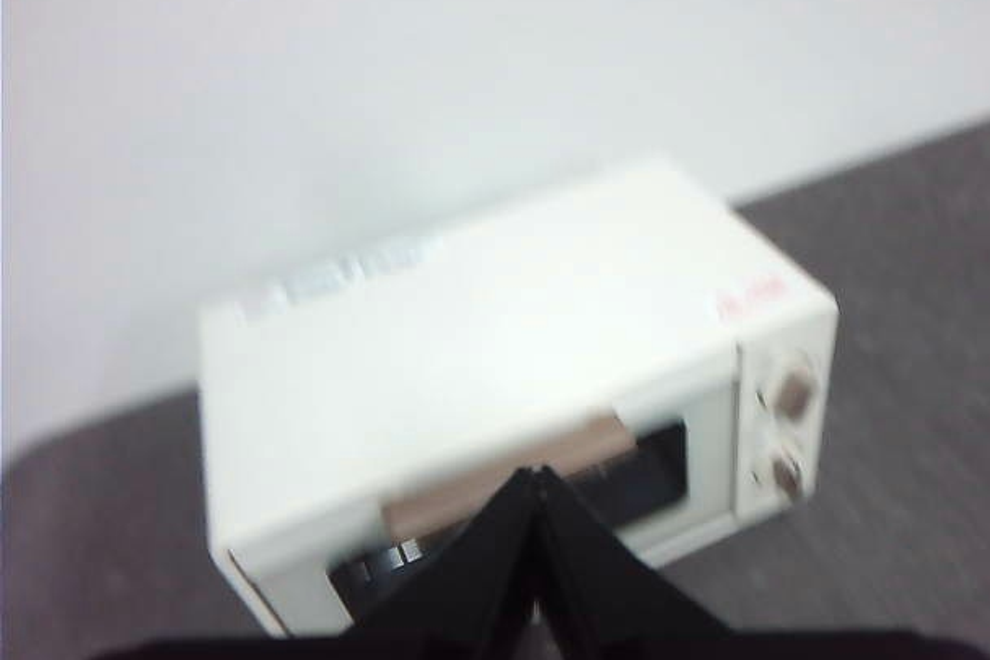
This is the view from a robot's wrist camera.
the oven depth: 40.4 centimeters.
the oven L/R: Left.
